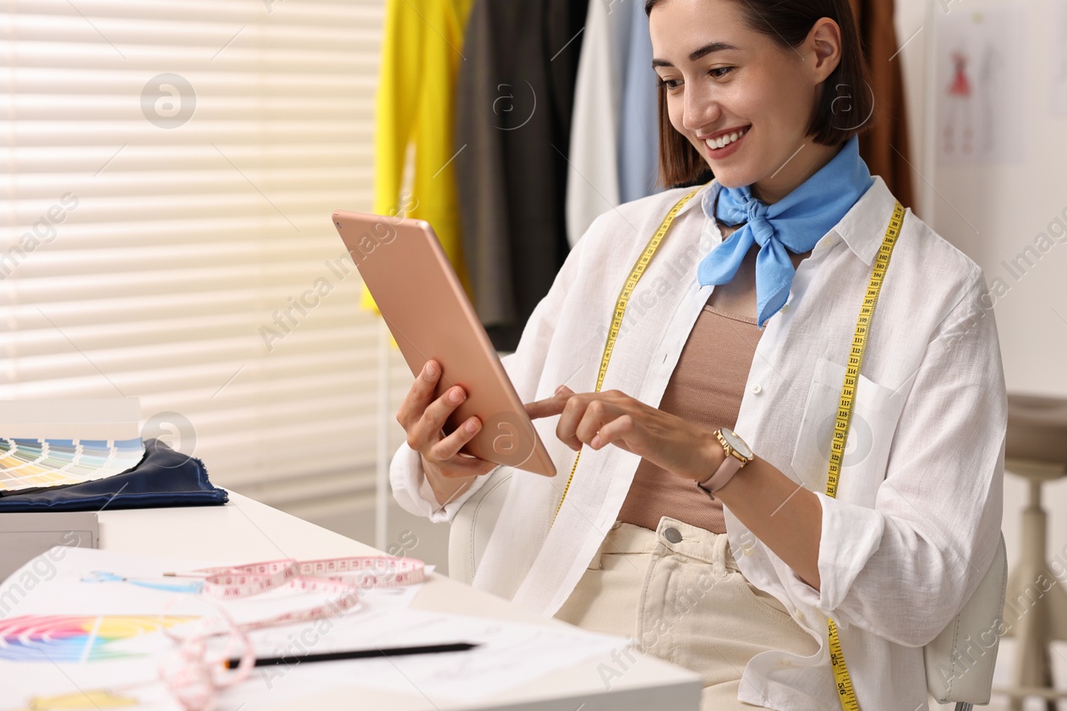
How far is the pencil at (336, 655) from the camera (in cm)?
83.0
